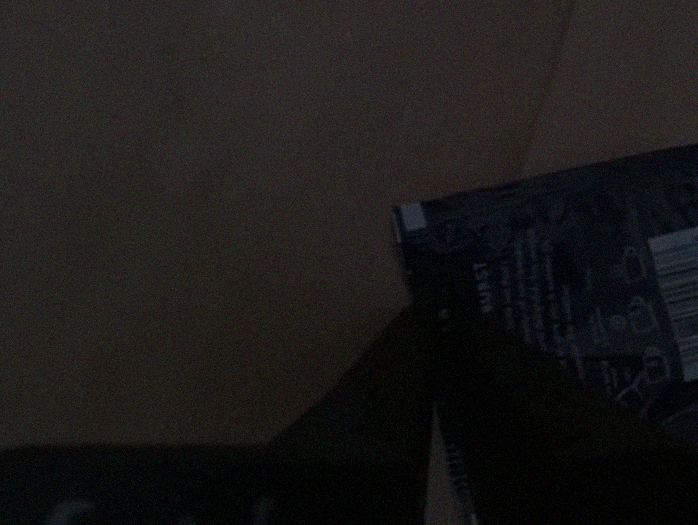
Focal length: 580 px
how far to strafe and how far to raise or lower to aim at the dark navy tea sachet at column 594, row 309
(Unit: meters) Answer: 0.024 to the right; 0.012 up
